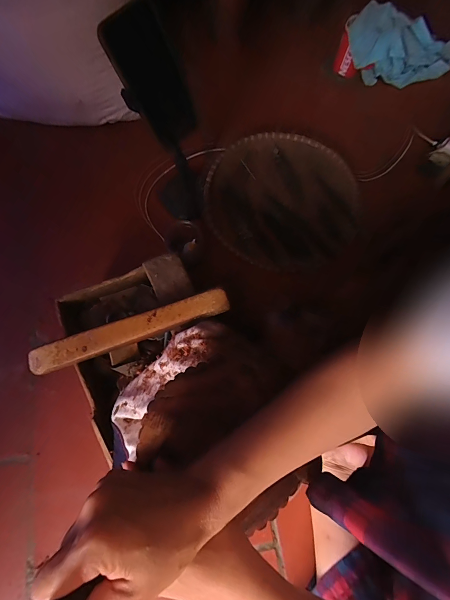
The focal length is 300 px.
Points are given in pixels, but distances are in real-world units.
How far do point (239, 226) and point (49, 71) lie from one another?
49.0cm

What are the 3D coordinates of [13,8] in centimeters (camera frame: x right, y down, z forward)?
(-37.1, -51.2, 54.0)

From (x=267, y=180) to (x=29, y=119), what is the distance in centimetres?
59.5

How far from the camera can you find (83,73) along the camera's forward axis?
60.8 cm

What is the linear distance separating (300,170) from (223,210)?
210 mm

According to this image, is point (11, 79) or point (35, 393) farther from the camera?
point (11, 79)

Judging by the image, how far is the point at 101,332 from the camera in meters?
0.441

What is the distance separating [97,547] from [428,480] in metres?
0.223

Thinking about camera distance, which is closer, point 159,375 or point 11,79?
point 159,375

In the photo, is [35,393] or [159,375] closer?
[159,375]

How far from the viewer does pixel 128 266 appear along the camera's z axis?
833 mm

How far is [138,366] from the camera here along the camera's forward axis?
469 mm

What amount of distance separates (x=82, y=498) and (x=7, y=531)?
12.7 centimetres

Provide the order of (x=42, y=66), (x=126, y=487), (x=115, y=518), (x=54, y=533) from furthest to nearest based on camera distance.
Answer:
(x=42, y=66) > (x=54, y=533) > (x=126, y=487) > (x=115, y=518)

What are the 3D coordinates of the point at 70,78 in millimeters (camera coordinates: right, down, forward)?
(-315, -451, 623)

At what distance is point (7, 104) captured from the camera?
27.50 inches

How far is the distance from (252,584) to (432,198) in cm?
70.9

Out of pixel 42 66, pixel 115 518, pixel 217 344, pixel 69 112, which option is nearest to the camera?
pixel 115 518

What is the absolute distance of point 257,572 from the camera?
222 mm

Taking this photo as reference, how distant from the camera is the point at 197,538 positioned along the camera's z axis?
0.198 metres

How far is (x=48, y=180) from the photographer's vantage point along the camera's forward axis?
28.51 inches

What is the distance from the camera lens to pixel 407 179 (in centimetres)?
65.2

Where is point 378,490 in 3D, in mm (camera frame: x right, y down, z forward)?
(138, 172, 261)
